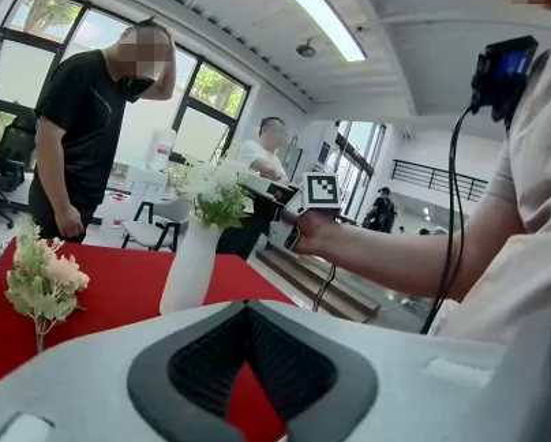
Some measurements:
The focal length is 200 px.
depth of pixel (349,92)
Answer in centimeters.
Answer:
Around 279.4 centimeters.
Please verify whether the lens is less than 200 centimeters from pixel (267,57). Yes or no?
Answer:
no
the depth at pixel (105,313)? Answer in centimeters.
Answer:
About 31.9 centimeters.
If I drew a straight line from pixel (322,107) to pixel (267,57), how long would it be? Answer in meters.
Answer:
Straight line: 1.380 meters.
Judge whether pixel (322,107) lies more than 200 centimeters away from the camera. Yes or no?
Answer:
yes
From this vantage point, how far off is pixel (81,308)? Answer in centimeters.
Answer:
28.7 centimeters from the camera.
